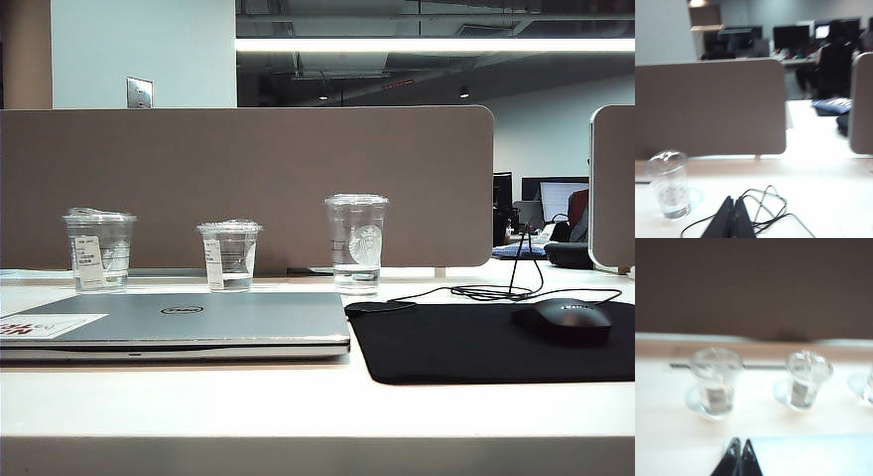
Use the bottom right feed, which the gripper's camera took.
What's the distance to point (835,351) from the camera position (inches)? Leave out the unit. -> 27.9
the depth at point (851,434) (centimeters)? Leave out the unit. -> 45.0
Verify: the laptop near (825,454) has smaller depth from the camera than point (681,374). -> yep
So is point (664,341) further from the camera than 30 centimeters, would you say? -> yep
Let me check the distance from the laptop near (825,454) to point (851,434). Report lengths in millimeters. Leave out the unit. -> 96
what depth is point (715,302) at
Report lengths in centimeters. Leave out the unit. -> 63.0
